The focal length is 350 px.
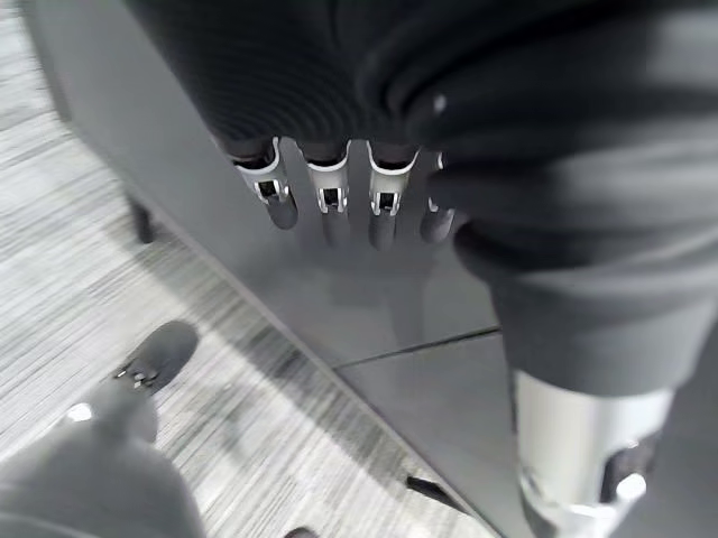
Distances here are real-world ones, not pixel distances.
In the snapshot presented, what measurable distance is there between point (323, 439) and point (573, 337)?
65.3 cm

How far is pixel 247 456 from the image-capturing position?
22.86 inches

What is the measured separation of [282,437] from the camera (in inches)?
24.22

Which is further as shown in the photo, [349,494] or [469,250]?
[349,494]

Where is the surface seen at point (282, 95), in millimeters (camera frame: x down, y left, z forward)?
(-42, 19, 77)

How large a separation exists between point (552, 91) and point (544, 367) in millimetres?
50

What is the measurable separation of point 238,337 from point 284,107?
60.3 centimetres

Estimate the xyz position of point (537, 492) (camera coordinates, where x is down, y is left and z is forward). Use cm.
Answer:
(5.7, -4.8, 10.0)

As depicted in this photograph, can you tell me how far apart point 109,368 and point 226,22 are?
2.017ft

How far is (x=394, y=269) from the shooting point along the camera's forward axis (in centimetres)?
25.7

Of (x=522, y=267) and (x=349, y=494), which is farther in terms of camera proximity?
(x=349, y=494)

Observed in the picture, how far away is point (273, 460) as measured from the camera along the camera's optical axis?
597 mm

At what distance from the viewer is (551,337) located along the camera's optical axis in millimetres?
66

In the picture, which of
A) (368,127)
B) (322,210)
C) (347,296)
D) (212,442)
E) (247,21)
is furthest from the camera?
(212,442)

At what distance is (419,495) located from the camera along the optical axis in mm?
708

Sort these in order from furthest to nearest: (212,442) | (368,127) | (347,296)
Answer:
(212,442) > (347,296) > (368,127)

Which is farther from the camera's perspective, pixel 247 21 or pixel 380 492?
pixel 380 492

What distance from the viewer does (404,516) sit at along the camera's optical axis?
0.679 metres

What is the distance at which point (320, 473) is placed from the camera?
0.627 metres

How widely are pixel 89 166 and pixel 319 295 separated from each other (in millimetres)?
541

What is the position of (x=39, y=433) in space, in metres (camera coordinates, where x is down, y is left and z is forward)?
(0.192, 0.440, 0.477)

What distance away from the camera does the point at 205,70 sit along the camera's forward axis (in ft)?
0.242

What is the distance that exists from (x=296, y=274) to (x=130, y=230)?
42.8cm
